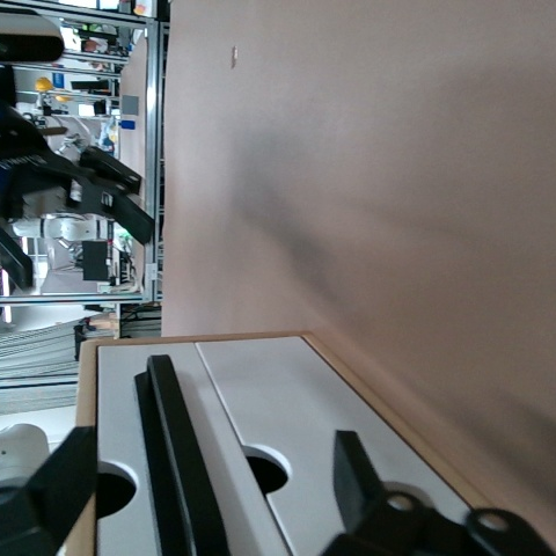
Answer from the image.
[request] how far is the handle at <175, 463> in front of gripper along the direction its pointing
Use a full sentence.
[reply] Along the tool axis, the handle at <175, 463> sits beyond the tool tip by 3.8 centimeters.
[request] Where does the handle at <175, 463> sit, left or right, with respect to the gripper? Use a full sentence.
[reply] Relative to the end effector, the handle at <175, 463> falls on the left.
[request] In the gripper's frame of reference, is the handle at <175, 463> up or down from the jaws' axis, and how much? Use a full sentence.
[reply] The gripper's vertical error to the handle at <175, 463>, expressed in its own frame, is 2.9 centimeters down.
